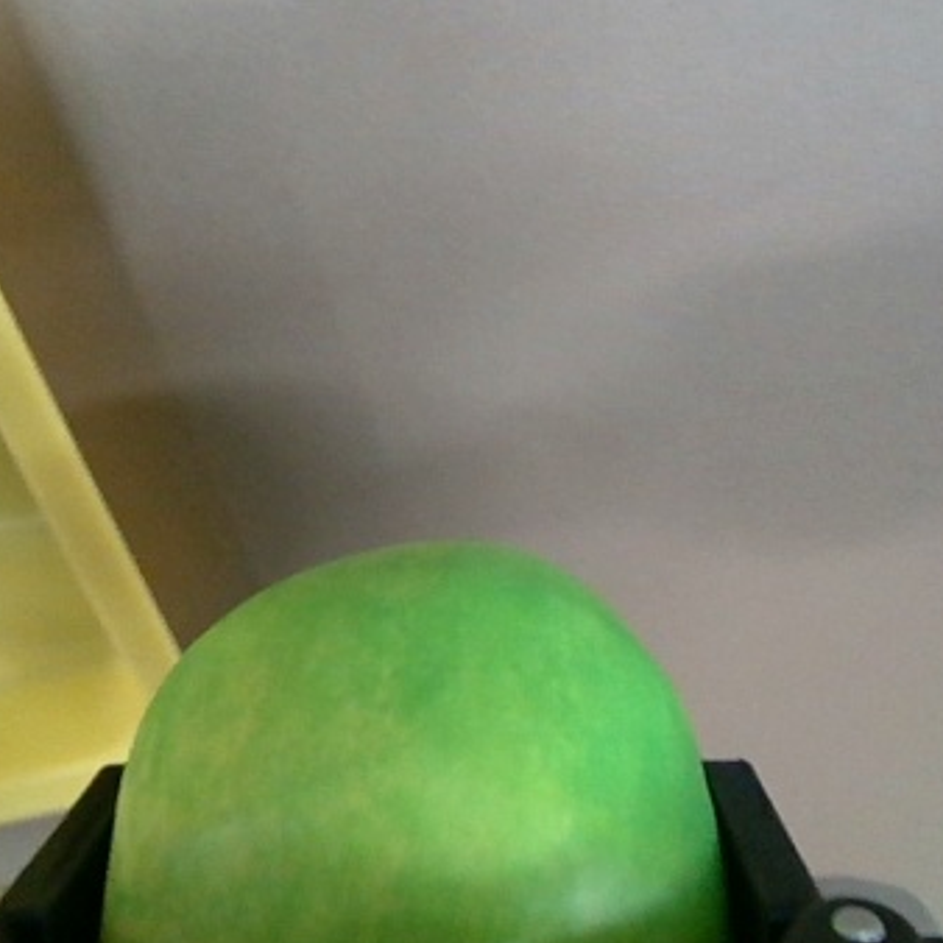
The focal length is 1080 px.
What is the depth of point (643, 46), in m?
0.23
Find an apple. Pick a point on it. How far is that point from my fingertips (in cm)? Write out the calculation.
Where the fingertips would meet: pixel (429, 793), depth: about 16.4 cm
Apple: pixel (417, 830), depth: about 10.9 cm
Ahead = object depth - fingertip depth = 10.9 - 16.4 = -5.5 cm
Right of the fingertips: about 0.2 cm
Down from the fingertips: about -1.6 cm
Straight-line distance = sqrt(ahead^2 + right^2 + down^2) = sqrt((-5.5)^2 + 0.2^2 + (-1.6)^2) = 5.7 cm
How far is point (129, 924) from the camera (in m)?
0.12
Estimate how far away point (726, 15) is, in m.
0.23
